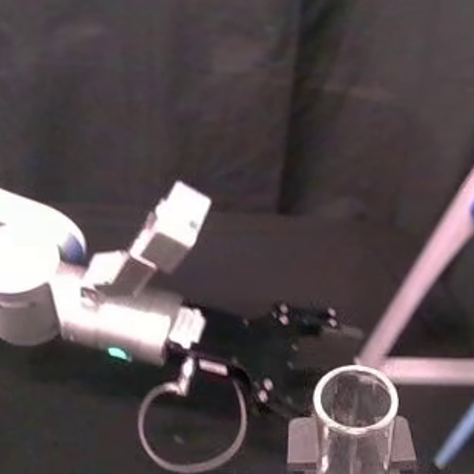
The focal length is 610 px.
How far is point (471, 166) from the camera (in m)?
0.903
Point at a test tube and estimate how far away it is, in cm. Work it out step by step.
Pixel: (356, 402)
Endpoints: (318, 462), (388, 462)
Apparent size = 388 - 318 = 70 px
Physical size ≈ 1.8 cm
Depth = focal length · physical size / apparent size = 610 · 1.8 / 70 = 15.7 cm
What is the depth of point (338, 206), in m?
0.938
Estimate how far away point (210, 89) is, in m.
0.795
